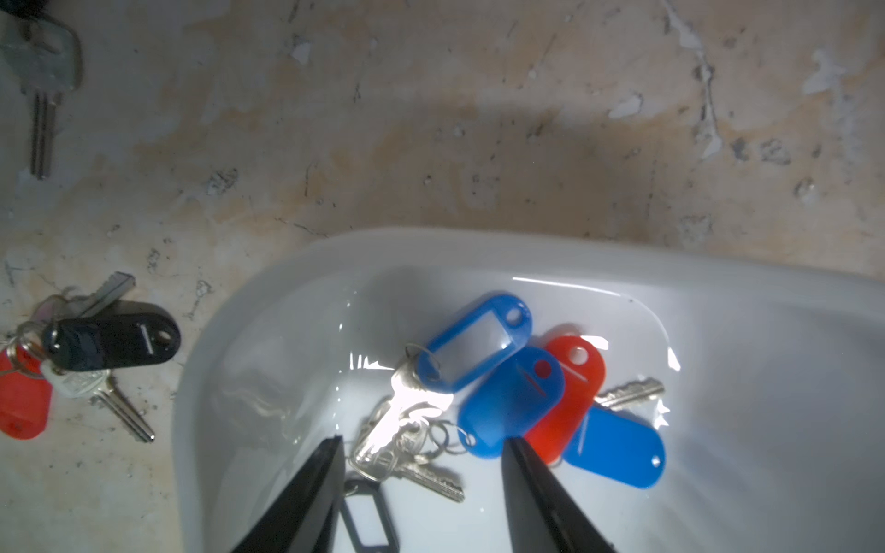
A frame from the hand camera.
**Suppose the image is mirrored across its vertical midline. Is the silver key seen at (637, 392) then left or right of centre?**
left

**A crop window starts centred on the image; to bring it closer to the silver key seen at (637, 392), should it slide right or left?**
right

